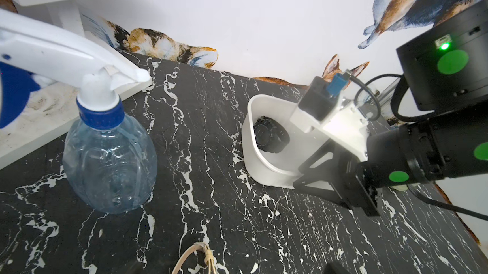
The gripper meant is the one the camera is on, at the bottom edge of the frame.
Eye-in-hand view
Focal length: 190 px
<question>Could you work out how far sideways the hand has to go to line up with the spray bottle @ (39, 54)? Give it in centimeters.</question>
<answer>left: 10.7</answer>
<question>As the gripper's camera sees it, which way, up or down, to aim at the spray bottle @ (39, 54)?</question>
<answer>up</answer>
